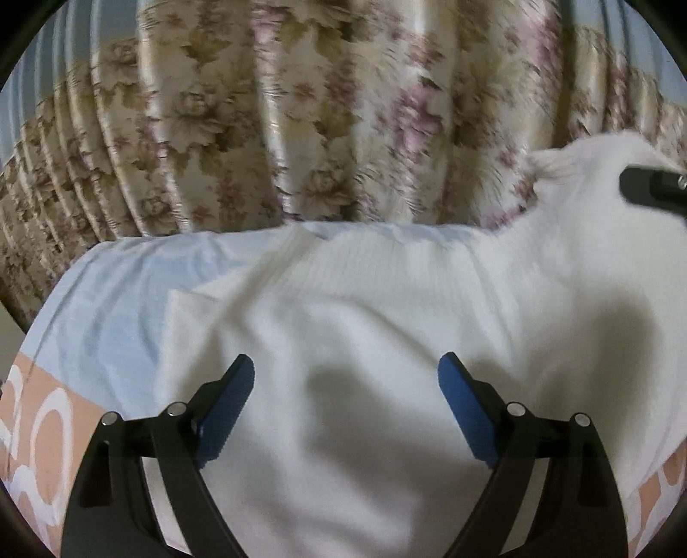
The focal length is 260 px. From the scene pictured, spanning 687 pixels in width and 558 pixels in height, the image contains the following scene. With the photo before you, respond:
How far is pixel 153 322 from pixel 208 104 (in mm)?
398

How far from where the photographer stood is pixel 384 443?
0.405 ft

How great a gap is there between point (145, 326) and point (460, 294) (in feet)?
0.916

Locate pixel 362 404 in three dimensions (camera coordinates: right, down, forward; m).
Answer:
(0.010, 0.070, 0.140)

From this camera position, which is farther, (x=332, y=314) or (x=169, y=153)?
(x=169, y=153)

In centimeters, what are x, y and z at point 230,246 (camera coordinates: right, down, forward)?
(-12.4, -3.9, 26.8)

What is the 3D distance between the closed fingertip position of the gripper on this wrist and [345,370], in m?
0.033

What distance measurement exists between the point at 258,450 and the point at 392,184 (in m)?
0.423

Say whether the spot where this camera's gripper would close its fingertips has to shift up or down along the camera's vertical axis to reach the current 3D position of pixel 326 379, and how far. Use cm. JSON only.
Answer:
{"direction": "down", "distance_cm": 2.4}

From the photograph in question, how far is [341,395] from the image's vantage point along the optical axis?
5.62 inches

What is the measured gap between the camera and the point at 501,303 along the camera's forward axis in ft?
0.632

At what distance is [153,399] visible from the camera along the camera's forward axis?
0.143 metres

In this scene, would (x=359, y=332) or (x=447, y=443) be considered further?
(x=359, y=332)

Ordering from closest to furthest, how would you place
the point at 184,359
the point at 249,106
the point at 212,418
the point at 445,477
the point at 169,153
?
the point at 212,418 → the point at 445,477 → the point at 184,359 → the point at 169,153 → the point at 249,106

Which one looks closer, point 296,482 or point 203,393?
point 203,393

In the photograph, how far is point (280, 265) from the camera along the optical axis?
0.227m

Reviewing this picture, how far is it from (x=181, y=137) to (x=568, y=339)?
0.577 m

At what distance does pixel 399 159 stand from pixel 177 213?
41.6 cm

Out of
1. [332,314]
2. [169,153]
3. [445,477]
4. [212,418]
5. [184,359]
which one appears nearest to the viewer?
[212,418]

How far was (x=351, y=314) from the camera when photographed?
191 mm

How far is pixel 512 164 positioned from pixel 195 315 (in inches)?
19.70

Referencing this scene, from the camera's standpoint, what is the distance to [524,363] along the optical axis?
0.486 feet

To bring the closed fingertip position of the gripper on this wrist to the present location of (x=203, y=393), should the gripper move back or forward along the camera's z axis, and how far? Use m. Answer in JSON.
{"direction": "back", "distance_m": 0.052}

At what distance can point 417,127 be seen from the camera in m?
0.321

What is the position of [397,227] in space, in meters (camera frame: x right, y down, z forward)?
(0.059, -0.060, 0.283)

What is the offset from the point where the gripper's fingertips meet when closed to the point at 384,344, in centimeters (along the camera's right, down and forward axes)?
(2.7, 0.6, 4.1)

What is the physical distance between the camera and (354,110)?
40.8 cm
